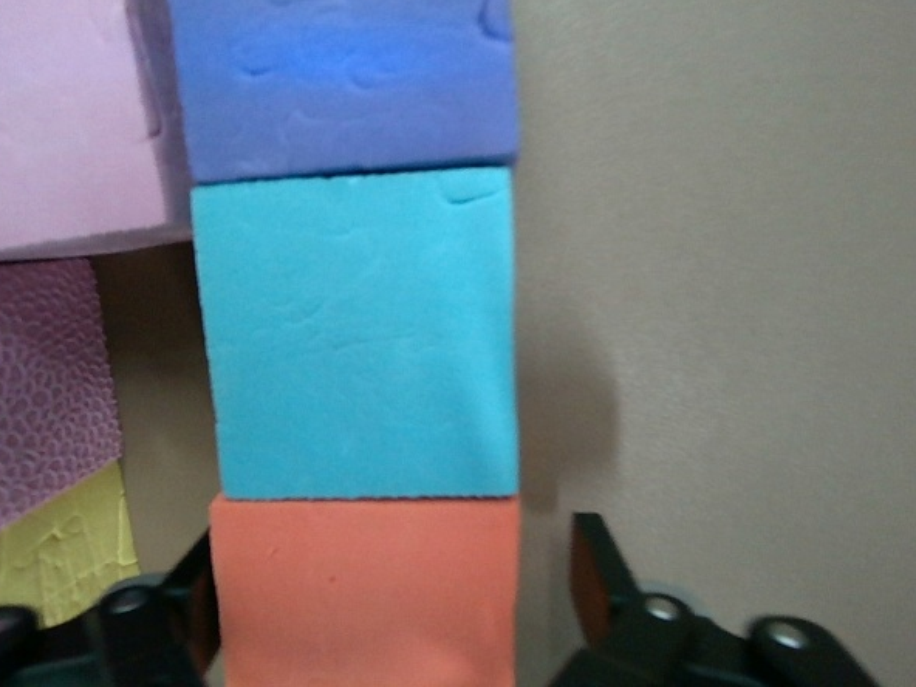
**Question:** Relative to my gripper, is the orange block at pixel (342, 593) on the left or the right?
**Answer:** left

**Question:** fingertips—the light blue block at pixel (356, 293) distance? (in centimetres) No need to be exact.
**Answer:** 9 centimetres

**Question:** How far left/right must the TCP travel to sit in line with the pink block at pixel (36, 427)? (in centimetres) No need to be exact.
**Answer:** left by 9 centimetres

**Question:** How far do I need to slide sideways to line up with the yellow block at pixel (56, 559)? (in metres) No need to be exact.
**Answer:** left by 0.09 metres

